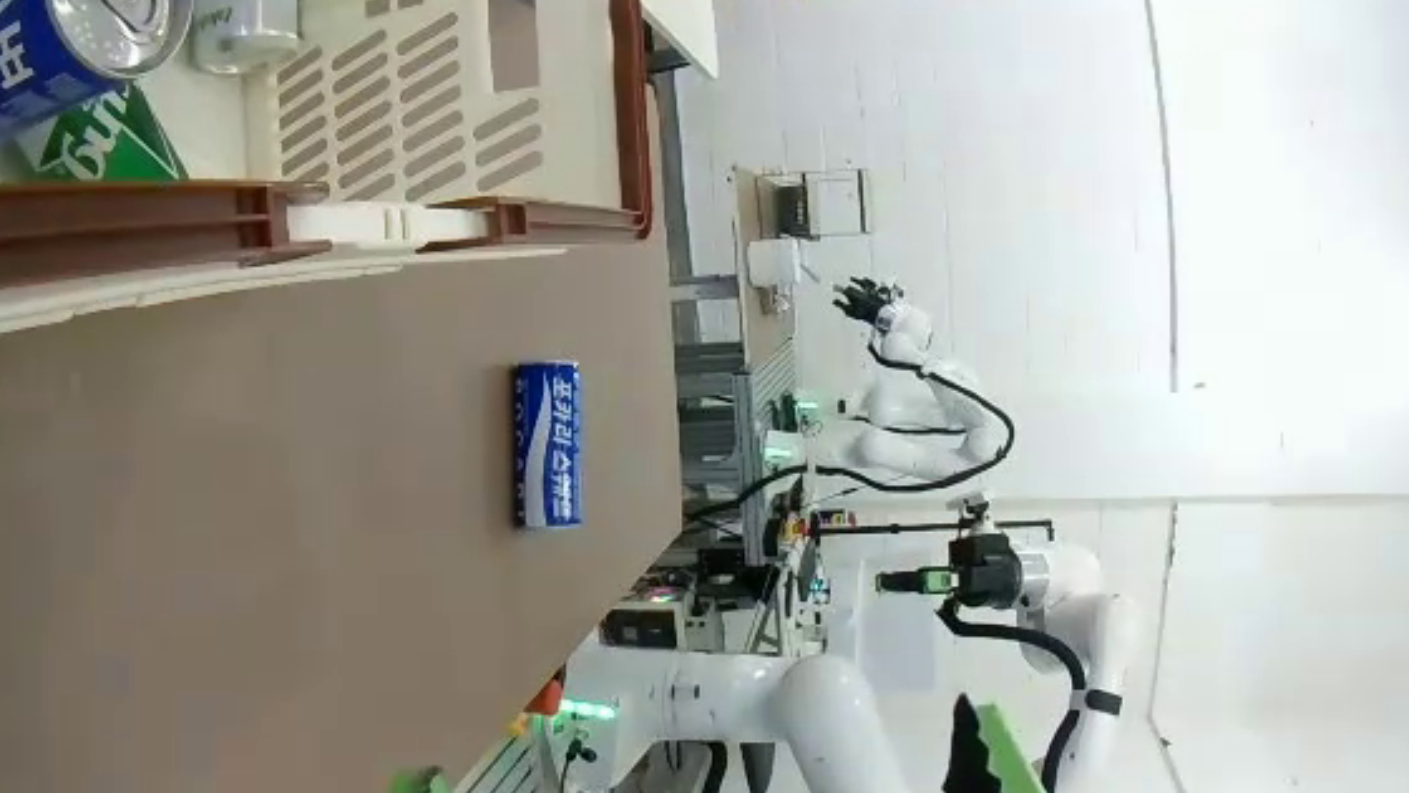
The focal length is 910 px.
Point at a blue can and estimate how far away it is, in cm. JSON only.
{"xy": [544, 386], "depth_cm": 70.2}
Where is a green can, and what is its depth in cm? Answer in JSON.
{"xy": [109, 139], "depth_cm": 26.0}
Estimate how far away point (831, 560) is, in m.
3.33
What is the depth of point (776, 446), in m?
2.73
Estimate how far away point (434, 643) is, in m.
0.60
